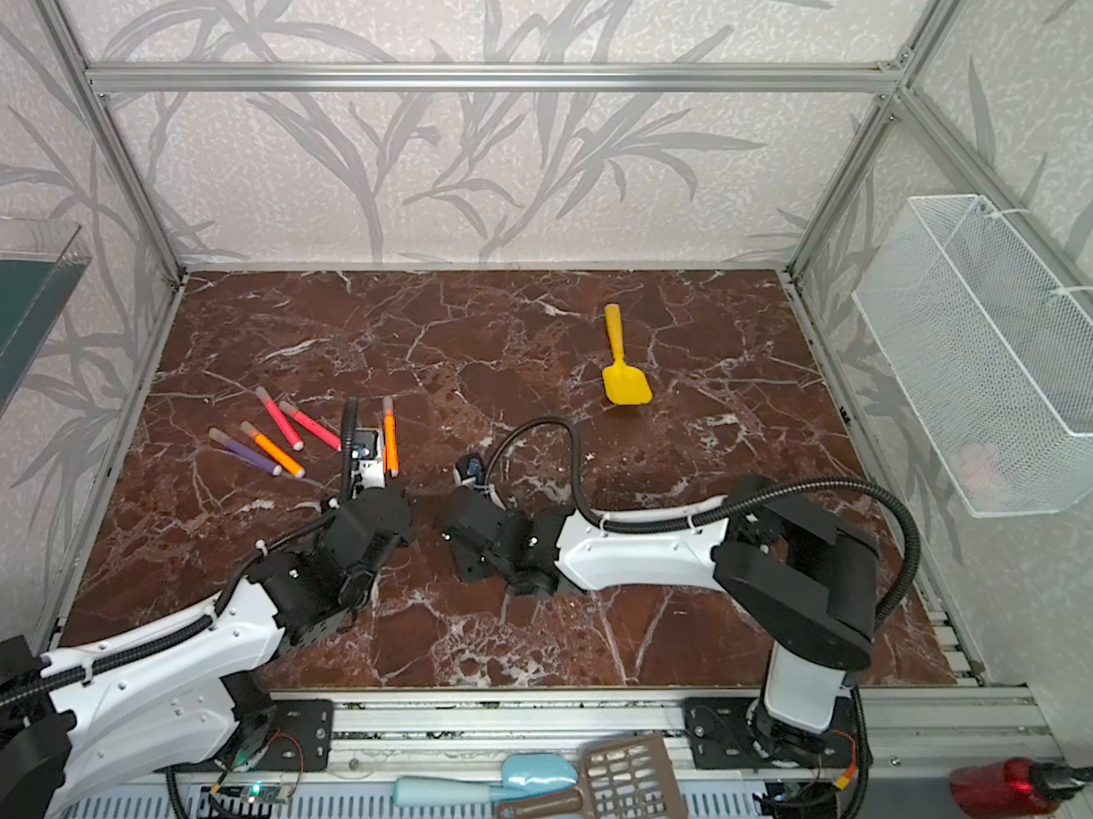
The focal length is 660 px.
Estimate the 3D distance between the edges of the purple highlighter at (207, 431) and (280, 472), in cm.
13.7
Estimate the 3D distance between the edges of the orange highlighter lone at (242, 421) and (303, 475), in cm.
13.5
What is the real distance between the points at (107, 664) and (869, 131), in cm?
119.5
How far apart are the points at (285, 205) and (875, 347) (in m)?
0.947
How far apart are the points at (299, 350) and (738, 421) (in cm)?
72.6
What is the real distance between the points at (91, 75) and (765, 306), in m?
1.161
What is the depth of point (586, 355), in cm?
111.1
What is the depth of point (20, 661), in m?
0.444
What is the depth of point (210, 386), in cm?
106.9
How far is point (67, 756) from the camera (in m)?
0.419
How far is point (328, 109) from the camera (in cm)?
103.0
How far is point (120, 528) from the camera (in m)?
0.917
